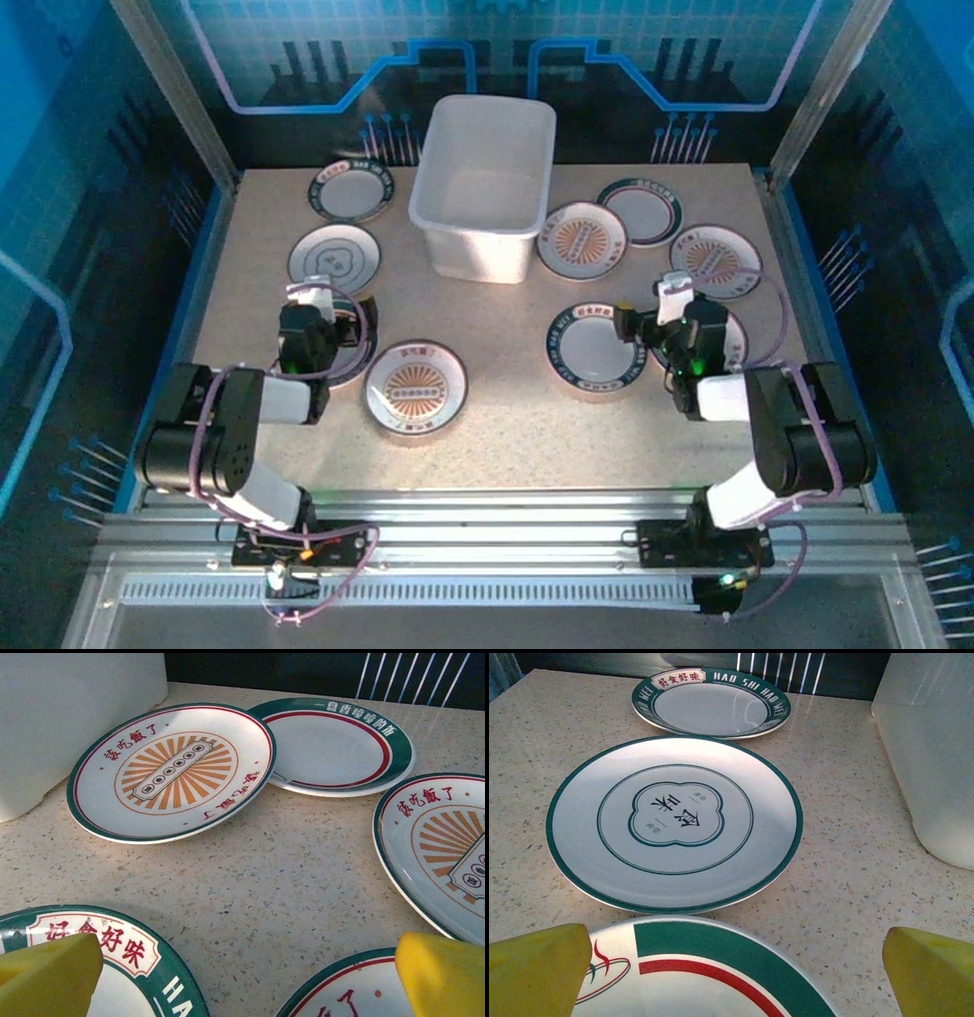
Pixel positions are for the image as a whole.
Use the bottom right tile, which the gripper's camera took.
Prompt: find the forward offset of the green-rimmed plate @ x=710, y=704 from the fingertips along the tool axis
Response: 12.6in ahead.

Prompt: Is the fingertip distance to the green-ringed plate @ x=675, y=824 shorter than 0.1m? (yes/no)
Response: No

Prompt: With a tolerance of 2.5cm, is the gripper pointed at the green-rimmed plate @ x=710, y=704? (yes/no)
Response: No

